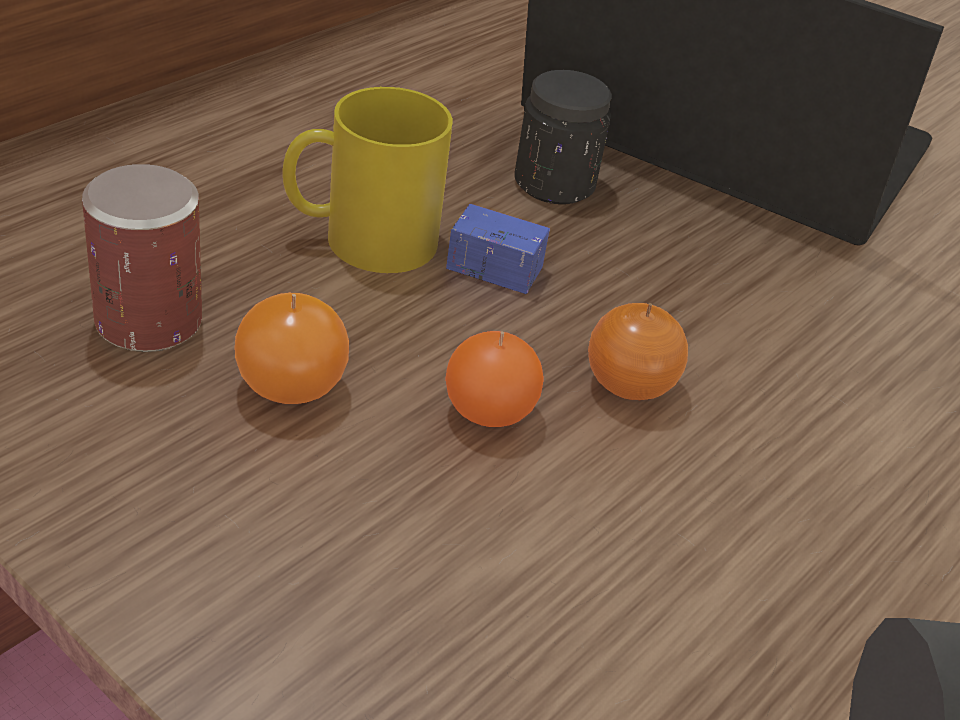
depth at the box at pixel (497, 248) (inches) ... 37.4
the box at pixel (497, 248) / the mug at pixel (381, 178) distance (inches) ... 4.1
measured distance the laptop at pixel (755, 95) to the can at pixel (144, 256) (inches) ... 20.5
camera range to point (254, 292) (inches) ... 36.6
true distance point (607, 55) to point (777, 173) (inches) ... 7.0
